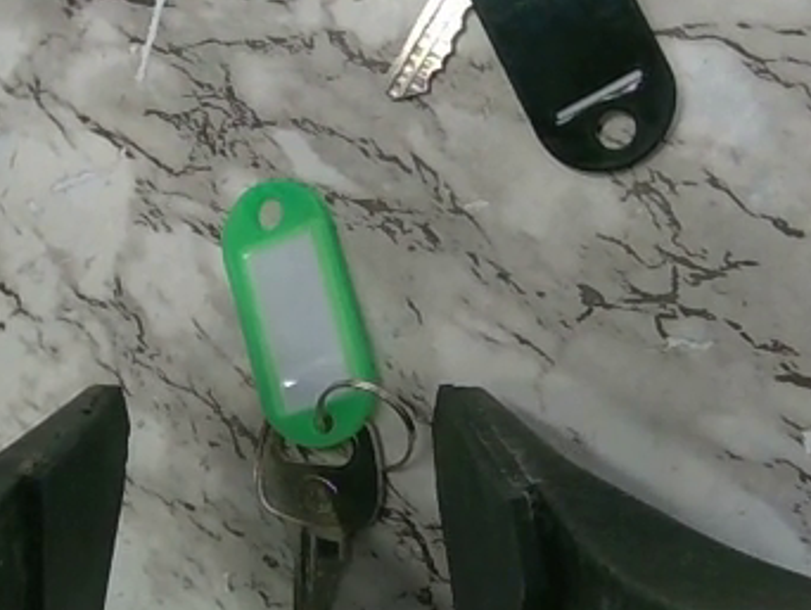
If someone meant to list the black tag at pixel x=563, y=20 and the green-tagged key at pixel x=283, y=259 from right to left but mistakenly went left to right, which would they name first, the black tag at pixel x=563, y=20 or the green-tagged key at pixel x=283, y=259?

The green-tagged key

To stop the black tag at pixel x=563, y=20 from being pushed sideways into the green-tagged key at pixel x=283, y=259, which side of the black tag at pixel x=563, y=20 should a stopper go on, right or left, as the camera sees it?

Left

